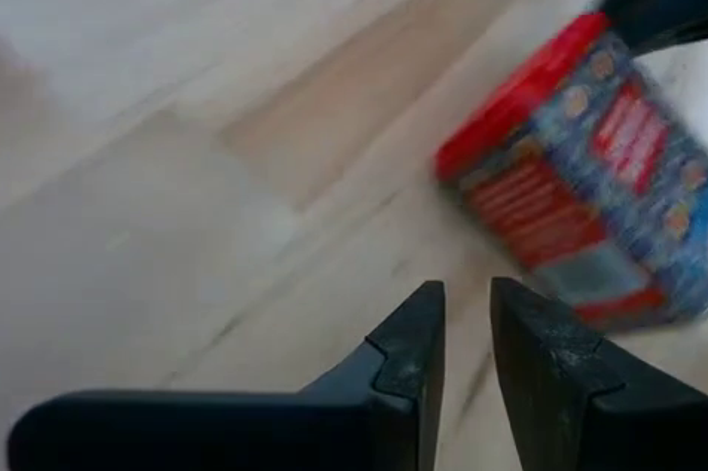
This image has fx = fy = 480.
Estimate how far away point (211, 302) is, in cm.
11.6
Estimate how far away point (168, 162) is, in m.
0.12
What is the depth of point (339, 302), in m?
0.13
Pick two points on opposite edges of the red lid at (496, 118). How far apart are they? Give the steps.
Actual size ≈ 7.4 cm
Edge pixels: (438, 177), (602, 13)
Size in pixels = √((602 − 438)² + (177 − 13)²) = 232 px
